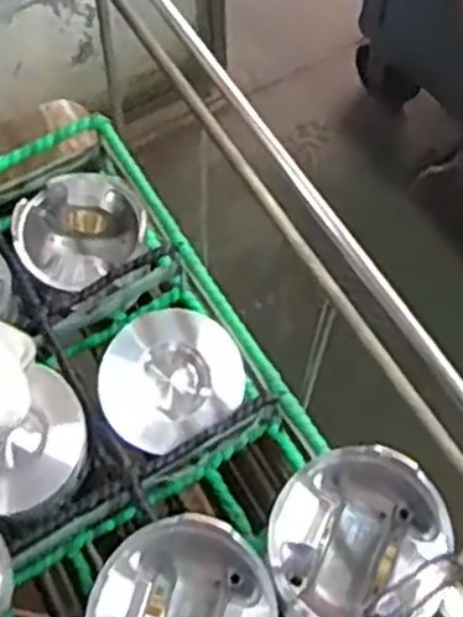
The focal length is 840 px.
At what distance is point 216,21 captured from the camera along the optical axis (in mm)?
1546

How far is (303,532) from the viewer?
533mm

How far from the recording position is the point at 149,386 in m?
0.668

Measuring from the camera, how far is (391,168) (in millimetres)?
1646

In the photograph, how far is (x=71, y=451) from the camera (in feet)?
2.206

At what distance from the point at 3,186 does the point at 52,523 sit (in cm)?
32.7

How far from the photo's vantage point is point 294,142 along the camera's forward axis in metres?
1.732

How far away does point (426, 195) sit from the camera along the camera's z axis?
159.9cm

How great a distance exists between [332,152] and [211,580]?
125.4 cm

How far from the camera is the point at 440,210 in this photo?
1580 mm

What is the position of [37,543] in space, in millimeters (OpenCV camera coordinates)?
(-143, 172, 640)

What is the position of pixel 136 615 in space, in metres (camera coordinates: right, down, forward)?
(-0.056, 0.181, 0.520)

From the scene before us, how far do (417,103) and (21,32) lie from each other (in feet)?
2.517

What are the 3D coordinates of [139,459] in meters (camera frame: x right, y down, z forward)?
(-0.069, 0.112, 0.646)

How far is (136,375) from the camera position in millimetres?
665

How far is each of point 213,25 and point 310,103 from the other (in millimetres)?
277
